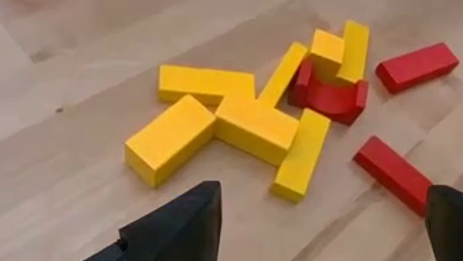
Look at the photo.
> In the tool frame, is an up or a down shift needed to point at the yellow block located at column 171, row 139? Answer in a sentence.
In the gripper's frame, the vertical direction toward the yellow block located at column 171, row 139 is down.
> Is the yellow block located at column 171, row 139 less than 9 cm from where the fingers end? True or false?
False
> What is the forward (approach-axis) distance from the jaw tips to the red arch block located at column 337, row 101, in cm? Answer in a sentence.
Measured along the approach axis, the fingertips are short of the red arch block located at column 337, row 101 by 27.1 cm.
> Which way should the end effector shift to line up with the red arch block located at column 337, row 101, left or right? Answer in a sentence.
To bring the tool in line with the red arch block located at column 337, row 101, nudge it right.
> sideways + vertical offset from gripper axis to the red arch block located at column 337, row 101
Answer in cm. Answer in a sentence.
To center the red arch block located at column 337, row 101 on the tool axis, the gripper moves 3.7 cm to the right and 5.1 cm down.
